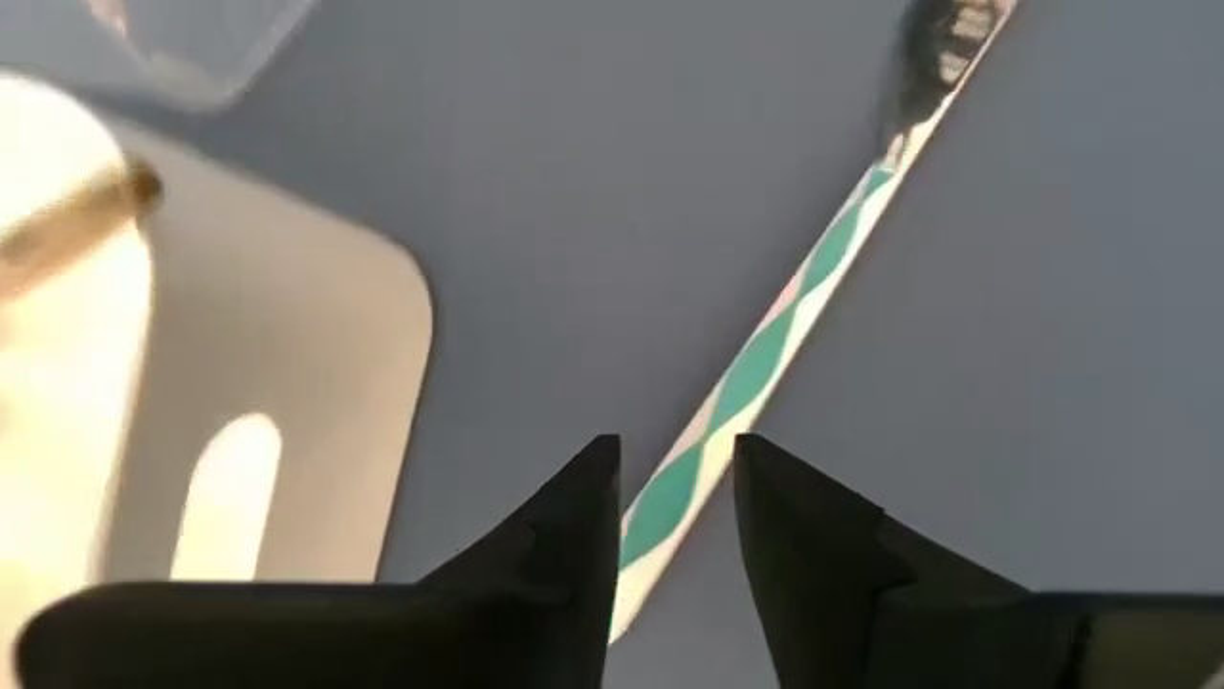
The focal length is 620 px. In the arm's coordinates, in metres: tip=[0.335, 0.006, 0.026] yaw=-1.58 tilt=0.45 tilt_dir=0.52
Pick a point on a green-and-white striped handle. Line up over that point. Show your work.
Green-and-white striped handle: at (765, 355)
Going straight down, the gripper lands at: (694, 440)
Offset right in the picture ≈ 0.016 m
Offset up in the picture ≈ 0.019 m
Picture right, in the arm's axes = (cos(yaw), sin(yaw)) = (cos(-1.58), sin(-1.58)) = (-0.009, -1.000)
Picture up, in the arm's axes = (-sin(yaw), cos(yaw)) = (1.000, -0.009)
Move = offset right · picture right + offset up · picture up = 0.016 · (-0.009, -1.000) + 0.019 · (1.000, -0.009) = (0.019, -0.016) m
New position = tip + move = (0.335, 0.006) + (0.019, -0.016) = (0.354, -0.010) m
Length of the move = √(0.019² + (-0.016)²) = 0.025 m
Already lined up (within 0.02 m)? 0.025 ≥ 0.02, so no
